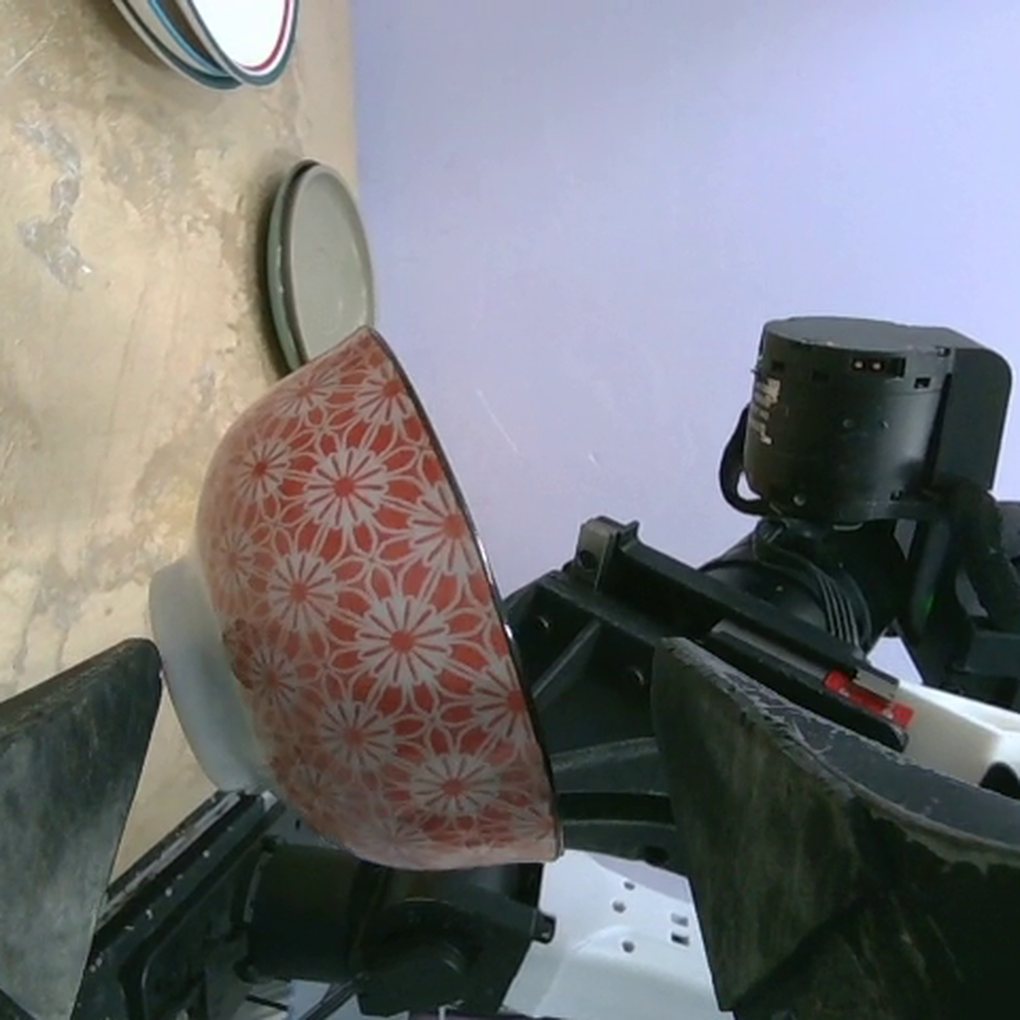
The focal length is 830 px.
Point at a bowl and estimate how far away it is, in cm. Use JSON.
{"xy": [358, 617], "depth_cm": 12.6}
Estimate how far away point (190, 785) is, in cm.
38.8
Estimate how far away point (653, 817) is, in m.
0.204
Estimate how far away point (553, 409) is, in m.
0.648
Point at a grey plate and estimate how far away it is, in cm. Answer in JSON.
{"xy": [328, 270], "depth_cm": 51.9}
